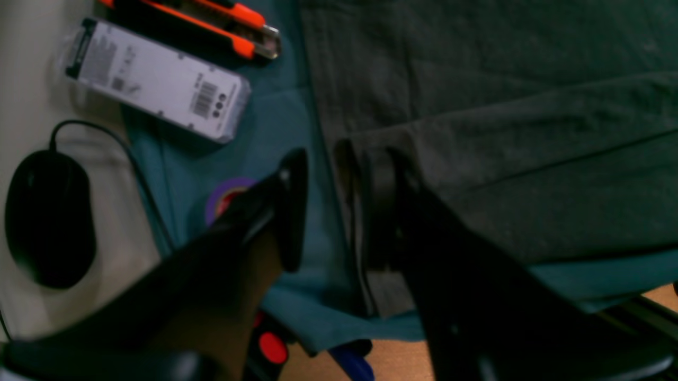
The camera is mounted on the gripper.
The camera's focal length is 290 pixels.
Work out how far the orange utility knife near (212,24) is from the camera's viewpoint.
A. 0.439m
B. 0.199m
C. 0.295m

B

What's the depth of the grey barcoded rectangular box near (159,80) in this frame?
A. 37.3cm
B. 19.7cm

B

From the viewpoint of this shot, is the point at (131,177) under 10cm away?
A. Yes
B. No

B

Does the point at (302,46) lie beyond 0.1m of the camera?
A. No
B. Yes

B

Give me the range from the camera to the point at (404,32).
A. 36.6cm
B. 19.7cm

B

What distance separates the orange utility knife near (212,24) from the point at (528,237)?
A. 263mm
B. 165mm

A

